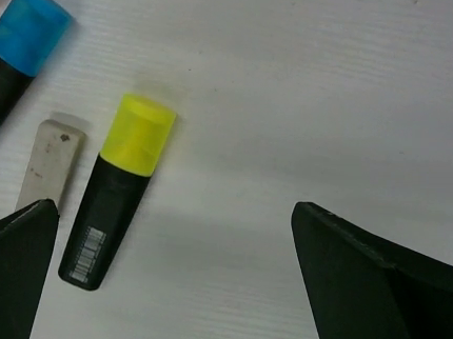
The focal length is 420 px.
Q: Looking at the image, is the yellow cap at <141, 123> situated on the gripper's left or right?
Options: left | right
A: left
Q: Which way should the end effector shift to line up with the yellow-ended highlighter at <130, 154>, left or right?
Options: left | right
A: left
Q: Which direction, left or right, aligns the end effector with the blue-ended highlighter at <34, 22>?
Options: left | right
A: left
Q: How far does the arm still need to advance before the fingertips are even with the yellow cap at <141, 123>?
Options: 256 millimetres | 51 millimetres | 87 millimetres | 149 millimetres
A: 51 millimetres
